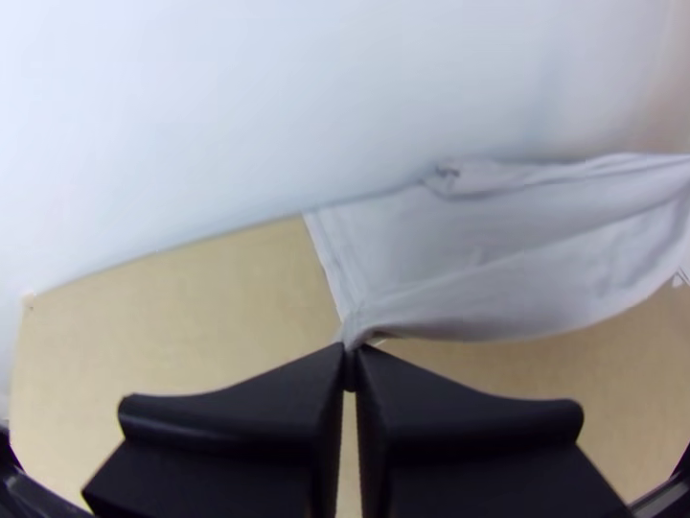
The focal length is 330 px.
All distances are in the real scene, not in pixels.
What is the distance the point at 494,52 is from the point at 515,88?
0.290 feet

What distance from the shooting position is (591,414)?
255 mm

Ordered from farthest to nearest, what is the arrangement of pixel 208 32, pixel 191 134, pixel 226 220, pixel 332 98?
pixel 226 220 → pixel 332 98 → pixel 191 134 → pixel 208 32

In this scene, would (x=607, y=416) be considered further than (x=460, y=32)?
No

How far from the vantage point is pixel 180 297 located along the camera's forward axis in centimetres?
35.2

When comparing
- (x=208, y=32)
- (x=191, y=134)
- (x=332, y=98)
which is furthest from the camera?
(x=332, y=98)

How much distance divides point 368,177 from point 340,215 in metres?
0.078

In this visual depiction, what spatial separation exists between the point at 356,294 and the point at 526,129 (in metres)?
0.447

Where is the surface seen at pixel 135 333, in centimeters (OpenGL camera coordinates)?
(-24.0, -8.4, -31.9)

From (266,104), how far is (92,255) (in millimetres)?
312

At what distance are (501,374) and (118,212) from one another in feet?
1.575

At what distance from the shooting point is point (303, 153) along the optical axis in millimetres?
402

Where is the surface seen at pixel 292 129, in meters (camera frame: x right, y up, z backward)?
(-0.062, 0.155, -0.371)

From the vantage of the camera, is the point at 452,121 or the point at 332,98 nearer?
the point at 332,98

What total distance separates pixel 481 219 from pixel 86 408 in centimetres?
53.6

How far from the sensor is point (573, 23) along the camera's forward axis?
348 mm

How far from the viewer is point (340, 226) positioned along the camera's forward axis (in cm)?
42.7

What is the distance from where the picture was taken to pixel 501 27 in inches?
13.36

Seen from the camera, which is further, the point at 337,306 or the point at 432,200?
the point at 432,200

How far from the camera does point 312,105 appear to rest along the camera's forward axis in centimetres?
35.7

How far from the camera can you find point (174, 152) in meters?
0.327

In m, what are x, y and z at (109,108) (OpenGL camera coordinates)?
(-0.246, 0.157, -0.255)

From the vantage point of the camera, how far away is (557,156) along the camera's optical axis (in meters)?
0.604
